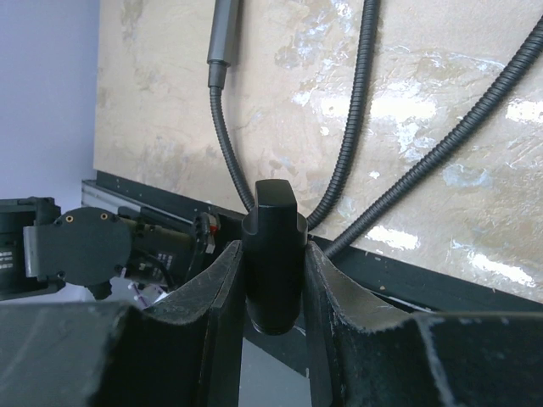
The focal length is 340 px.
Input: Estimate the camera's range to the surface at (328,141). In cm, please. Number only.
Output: 33.3
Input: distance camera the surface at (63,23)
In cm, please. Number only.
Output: 64.7
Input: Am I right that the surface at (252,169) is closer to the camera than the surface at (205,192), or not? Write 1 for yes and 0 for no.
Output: 1
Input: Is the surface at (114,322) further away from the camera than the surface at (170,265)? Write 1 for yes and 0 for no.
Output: 0
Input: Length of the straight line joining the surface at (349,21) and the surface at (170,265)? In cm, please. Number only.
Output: 28.6
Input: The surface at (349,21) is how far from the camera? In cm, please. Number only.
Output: 31.3
